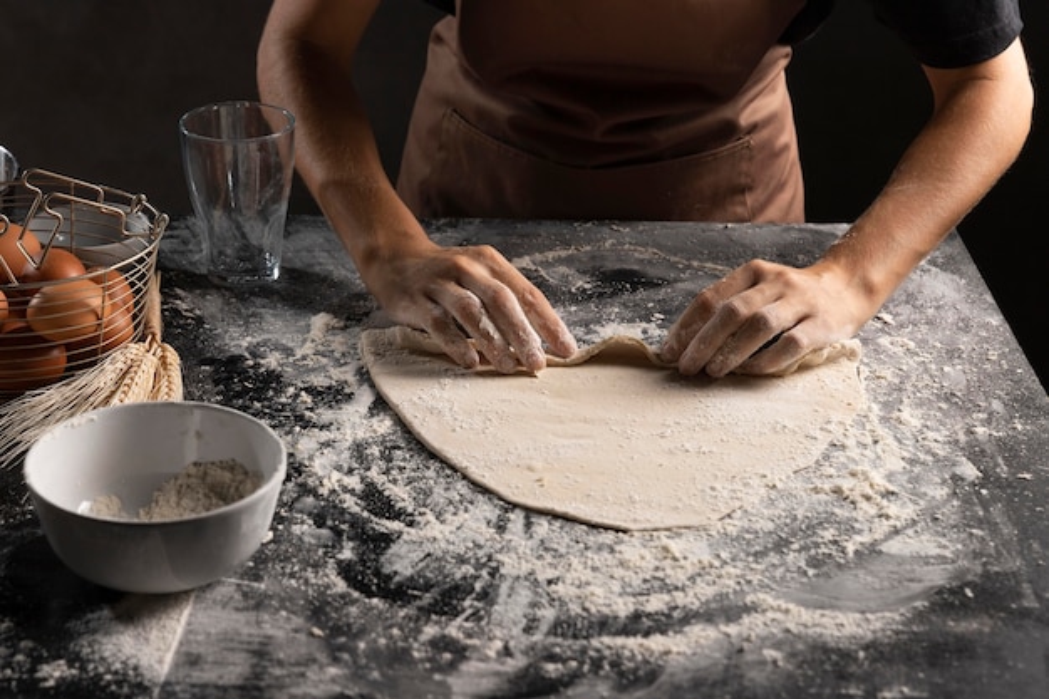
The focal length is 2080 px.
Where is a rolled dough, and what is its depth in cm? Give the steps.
Position in the image: (617, 428)
Opposite edges: (376, 388), (828, 438)
Span in pixels = √((828 − 376)² + (438 − 388)²) = 455 px
True span ≈ 31.1 cm
Distance from the camera = focal length × true span / span in pixels = 2080 × 31.1 / 455 = 142.2 cm
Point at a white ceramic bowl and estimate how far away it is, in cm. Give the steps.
Position in the image: (134, 478)
Opposite edges: (34, 498), (279, 488)
Span in pixels = √((279 − 34)² + (498 − 488)²) = 245 px
True span ≈ 14.9 cm
Distance from the camera = focal length × true span / span in pixels = 2080 × 14.9 / 245 = 126.5 cm
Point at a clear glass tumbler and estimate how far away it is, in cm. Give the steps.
Position in the image: (240, 186)
Opposite edges: (235, 103), (245, 284)
Span in pixels = √((245 − 235)² + (284 − 103)²) = 181 px
True span ≈ 14.0 cm
Distance from the camera = focal length × true span / span in pixels = 2080 × 14.0 / 181 = 160.9 cm
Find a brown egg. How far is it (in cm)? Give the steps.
Position in the image: (67, 310)
Opposite edges: (25, 319), (104, 302)
Span in pixels = √((104 − 25)² + (319 − 302)²) = 81 px
True span ≈ 5.4 cm
Distance from the camera = focal length × true span / span in pixels = 2080 × 5.4 / 81 = 138.7 cm
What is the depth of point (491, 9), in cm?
167.7
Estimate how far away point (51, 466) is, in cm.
126.4
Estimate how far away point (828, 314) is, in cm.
151.3
